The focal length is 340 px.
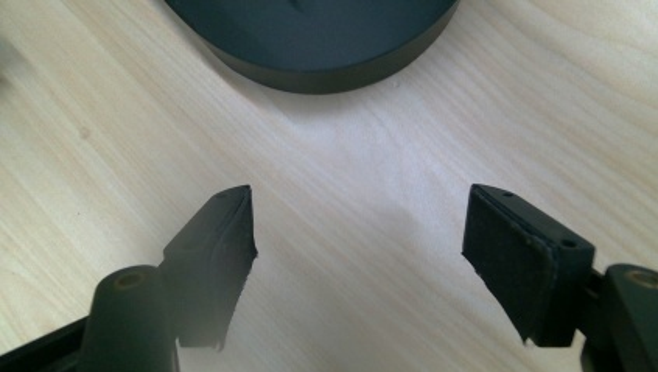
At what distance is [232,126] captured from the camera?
0.559ft

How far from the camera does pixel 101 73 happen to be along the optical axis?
17.8 cm

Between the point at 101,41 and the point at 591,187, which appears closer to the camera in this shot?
the point at 591,187

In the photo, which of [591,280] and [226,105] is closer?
[591,280]

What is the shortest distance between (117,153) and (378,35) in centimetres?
14.6

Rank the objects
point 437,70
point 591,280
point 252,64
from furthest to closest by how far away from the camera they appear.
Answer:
point 437,70 > point 252,64 > point 591,280

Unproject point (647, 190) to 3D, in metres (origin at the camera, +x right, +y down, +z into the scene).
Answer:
(0.147, 0.002, 0.154)

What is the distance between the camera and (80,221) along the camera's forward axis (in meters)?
0.172

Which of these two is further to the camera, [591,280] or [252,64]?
[252,64]

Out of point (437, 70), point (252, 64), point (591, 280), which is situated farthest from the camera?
point (437, 70)

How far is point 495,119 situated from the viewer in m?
0.162

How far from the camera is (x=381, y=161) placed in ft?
0.538

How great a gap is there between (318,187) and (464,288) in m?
0.083

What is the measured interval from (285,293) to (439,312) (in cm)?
7.3

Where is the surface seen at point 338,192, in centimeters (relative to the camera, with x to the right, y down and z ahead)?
(0.5, 0.3, 16.4)

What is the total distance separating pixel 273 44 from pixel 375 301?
136mm

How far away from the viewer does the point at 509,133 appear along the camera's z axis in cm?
16.1

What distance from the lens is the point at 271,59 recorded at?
0.170m

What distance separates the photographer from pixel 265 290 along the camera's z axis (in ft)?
0.534

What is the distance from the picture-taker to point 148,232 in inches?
6.66

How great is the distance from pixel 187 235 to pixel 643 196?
0.193 m

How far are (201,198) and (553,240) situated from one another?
148 millimetres

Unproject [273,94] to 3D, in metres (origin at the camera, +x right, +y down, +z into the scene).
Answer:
(-0.028, -0.046, 0.170)
